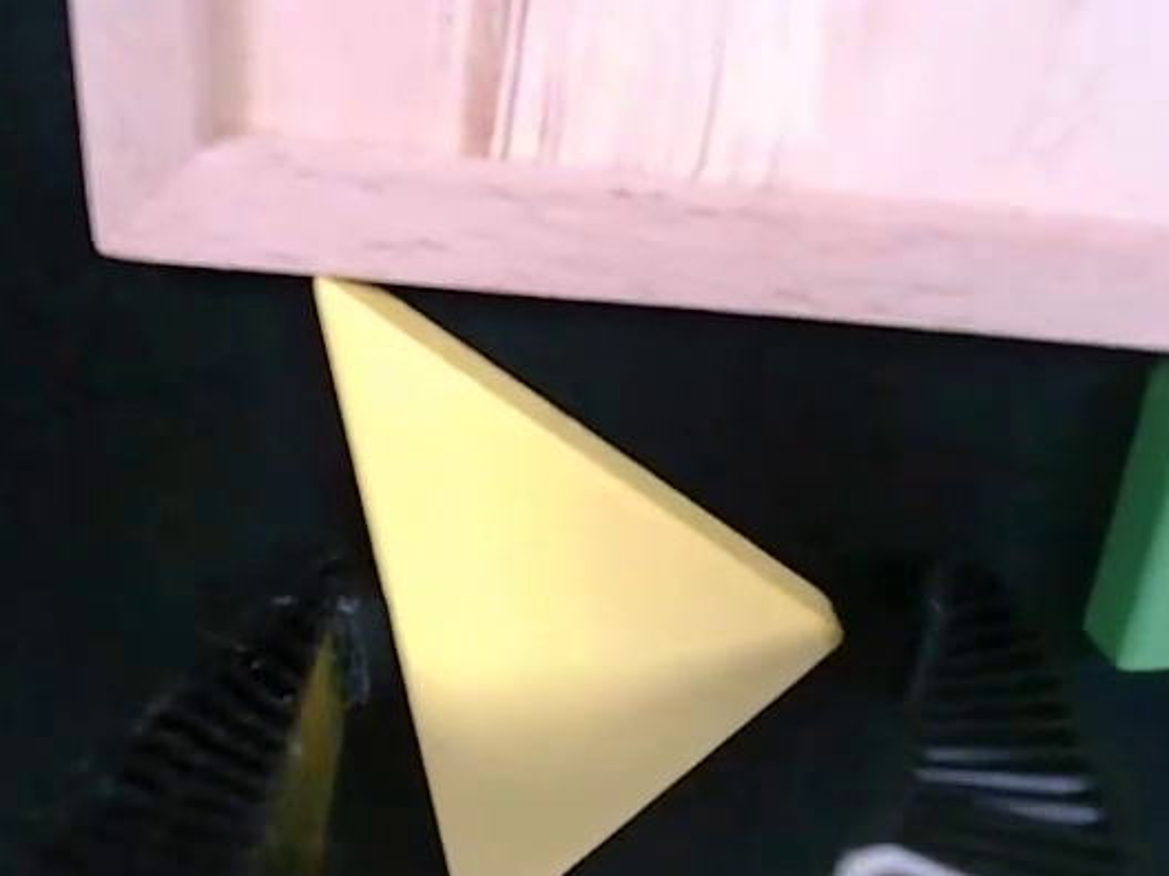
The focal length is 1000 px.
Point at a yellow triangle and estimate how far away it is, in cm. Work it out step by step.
Location: (594, 631)
Endpoints: (390, 614), (735, 533)
Size in the image = sqrt((735 - 390)^2 + (614 - 533)^2) = 354 px
Physical size ≈ 4.0 cm
Depth = focal length * physical size / size in the image = 1000 * 4.0 / 354 = 11.3 cm
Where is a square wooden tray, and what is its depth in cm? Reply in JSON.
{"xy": [880, 122], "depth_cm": 9.4}
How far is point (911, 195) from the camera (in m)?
0.097
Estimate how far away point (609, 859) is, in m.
0.146
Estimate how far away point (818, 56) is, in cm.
9.1
